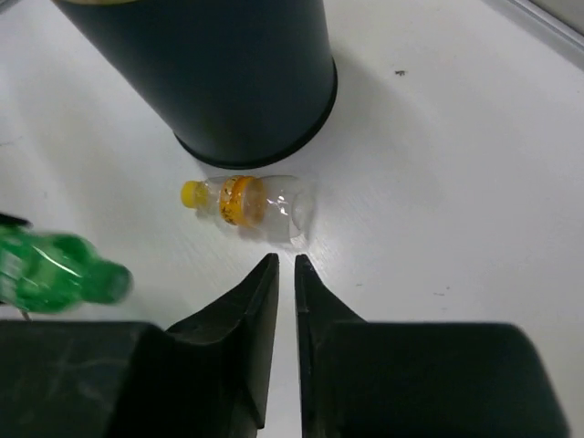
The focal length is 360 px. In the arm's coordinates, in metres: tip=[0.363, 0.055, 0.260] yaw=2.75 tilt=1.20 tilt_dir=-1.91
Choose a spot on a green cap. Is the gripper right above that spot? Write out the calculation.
Green cap: at (108, 280)
Where the gripper would land: (327, 307)
Offset right in the picture ~ -0.152 m
Offset up in the picture ~ 0.009 m
Picture right, in the arm's axes = (cos(yaw), sin(yaw)) = (cos(2.75), sin(2.75)) = (-0.924, 0.382)
Picture up, in the arm's axes = (-sin(yaw), cos(yaw)) = (-0.382, -0.924)
Move = offset right * picture right + offset up * picture up = -0.152 * (-0.924, 0.382) + 0.009 * (-0.382, -0.924) = (0.137, -0.066) m
Goal = tip + move = (0.363, 0.055) + (0.137, -0.066) = (0.500, -0.011) m
Length of the move = sqrt(0.137**2 + (-0.066)**2) = 0.152 m
Lined up (within 0.02 m)? 0.152 >= 0.02, so no
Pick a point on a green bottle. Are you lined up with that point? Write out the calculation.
Green bottle: at (51, 271)
Where the gripper would land: (327, 307)
Offset right in the picture ~ -0.188 m
Offset up in the picture ~ 0.013 m
Picture right, in the arm's axes = (cos(yaw), sin(yaw)) = (cos(2.75), sin(2.75)) = (-0.924, 0.382)
Picture up, in the arm's axes = (-sin(yaw), cos(yaw)) = (-0.382, -0.924)
Move = offset right * picture right + offset up * picture up = -0.188 * (-0.924, 0.382) + 0.013 * (-0.382, -0.924) = (0.169, -0.084) m
Goal = tip + move = (0.363, 0.055) + (0.169, -0.084) = (0.532, -0.029) m
Length of the move = sqrt(0.169**2 + (-0.084)**2) = 0.189 m
Lined up (within 0.02 m)? 0.189 >= 0.02, so no
